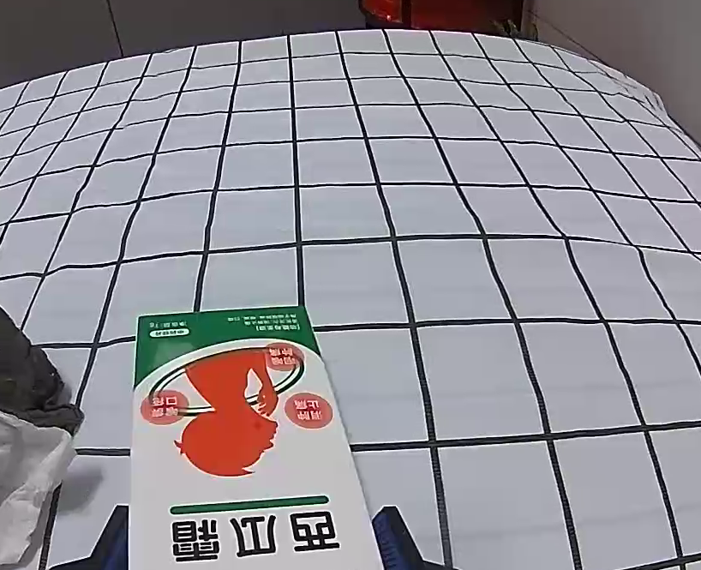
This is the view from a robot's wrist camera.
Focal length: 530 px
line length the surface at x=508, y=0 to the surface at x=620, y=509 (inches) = 32
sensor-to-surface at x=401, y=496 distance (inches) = 6
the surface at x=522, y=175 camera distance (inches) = 11
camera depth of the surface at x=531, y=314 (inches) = 8
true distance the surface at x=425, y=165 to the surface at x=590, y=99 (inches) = 8
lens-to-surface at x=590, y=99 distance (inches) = 14
